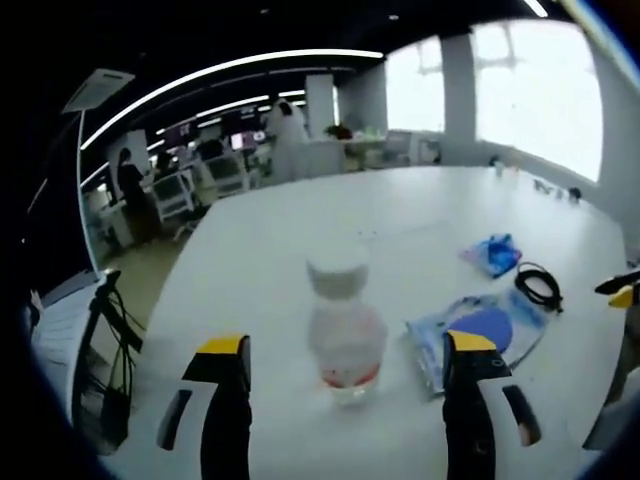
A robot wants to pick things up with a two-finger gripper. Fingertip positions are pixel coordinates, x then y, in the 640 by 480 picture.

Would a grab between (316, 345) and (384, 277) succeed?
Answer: Yes

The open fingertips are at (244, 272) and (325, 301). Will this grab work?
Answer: No

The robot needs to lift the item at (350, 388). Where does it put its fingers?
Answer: [[293, 315], [388, 307]]

